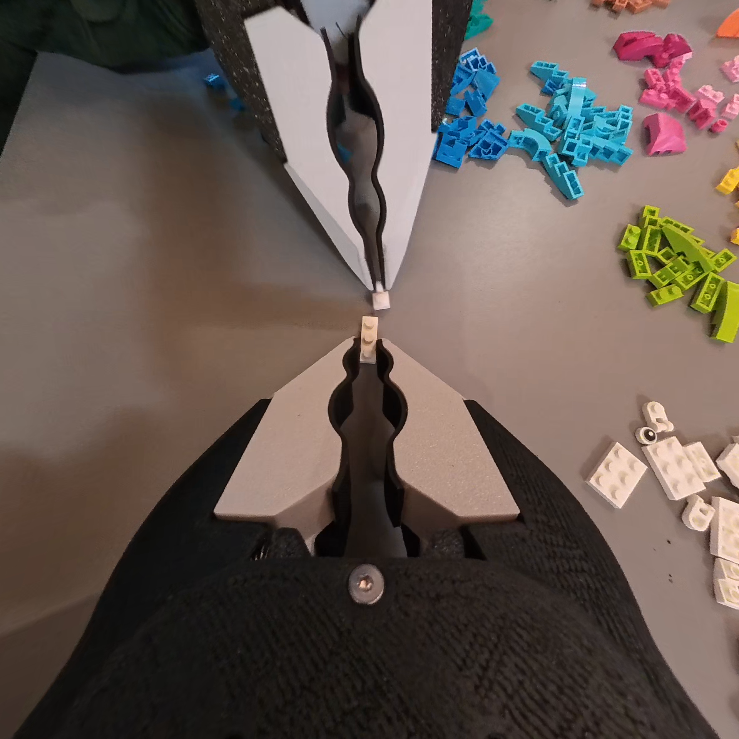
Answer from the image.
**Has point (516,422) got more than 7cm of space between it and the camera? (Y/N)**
Y

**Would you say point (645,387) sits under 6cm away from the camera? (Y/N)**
N

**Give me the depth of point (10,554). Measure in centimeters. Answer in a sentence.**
The camera's distance to point (10,554) comes out to 12.4cm.

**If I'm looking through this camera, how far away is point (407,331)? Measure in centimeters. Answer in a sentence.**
Point (407,331) sits 15.9cm from the camera.

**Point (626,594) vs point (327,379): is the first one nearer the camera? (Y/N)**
Y

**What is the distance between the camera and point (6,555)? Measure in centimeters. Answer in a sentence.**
The estimated depth of point (6,555) from the camera is 12.4cm.

